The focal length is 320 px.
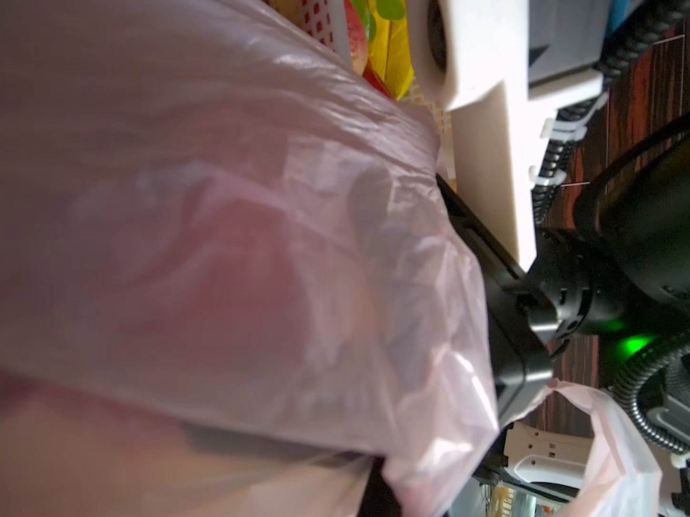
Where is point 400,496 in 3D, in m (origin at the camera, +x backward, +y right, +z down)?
(-0.069, 0.013, 0.050)

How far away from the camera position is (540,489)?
41.1 cm

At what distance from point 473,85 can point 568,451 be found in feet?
1.558

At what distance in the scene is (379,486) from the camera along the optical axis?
7.0cm

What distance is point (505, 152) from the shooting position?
0.297 feet

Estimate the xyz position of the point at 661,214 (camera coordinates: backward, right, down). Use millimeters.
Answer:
(-103, 119, -16)

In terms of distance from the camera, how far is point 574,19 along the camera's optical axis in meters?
0.068

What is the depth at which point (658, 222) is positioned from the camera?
10.4 centimetres

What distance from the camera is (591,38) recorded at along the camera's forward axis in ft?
0.236

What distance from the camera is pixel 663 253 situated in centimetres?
10.5

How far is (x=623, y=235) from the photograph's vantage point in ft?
0.384

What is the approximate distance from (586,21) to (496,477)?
1.724 feet

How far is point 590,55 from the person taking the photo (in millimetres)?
74

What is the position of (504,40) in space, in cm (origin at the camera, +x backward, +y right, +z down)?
(-6.8, 3.6, -4.6)
